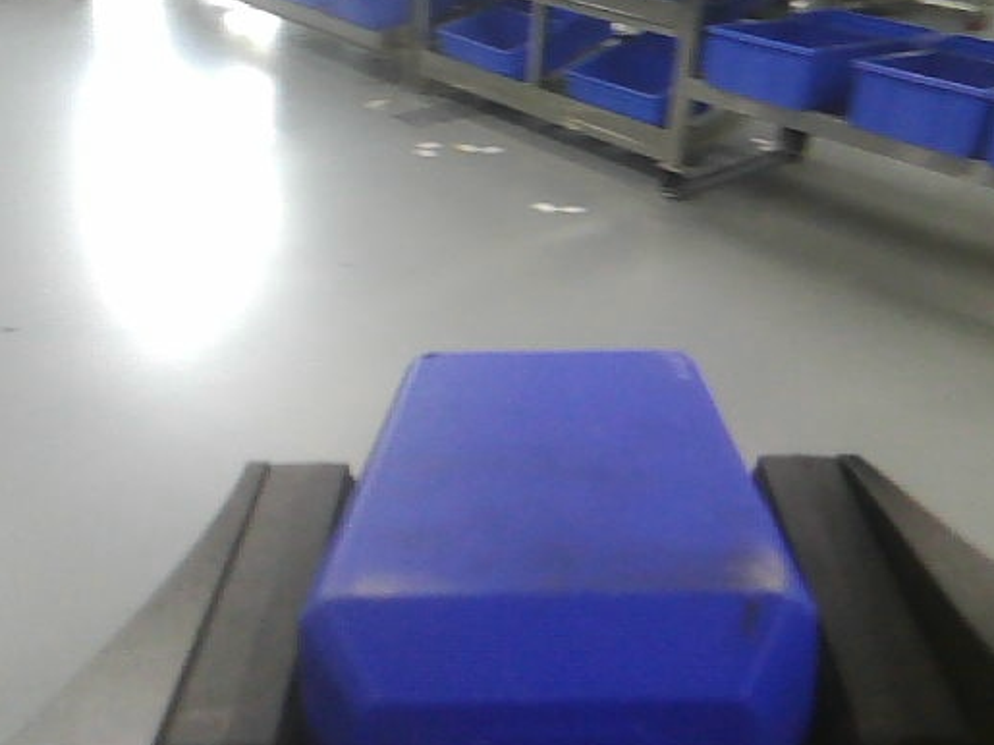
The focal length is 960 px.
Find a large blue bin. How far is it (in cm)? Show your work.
Position in the image: (560, 576)
Opposite edges: (329, 555), (790, 555)
Span in pixels = 790 - 329 = 461 px
Actual span ≈ 4.3 cm
Distance from the camera = focal length * actual span / span in pixels = 960 * 4.3 / 461 = 9.0 cm
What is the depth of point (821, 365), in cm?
202.3
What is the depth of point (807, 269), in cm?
243.3
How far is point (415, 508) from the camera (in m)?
0.096
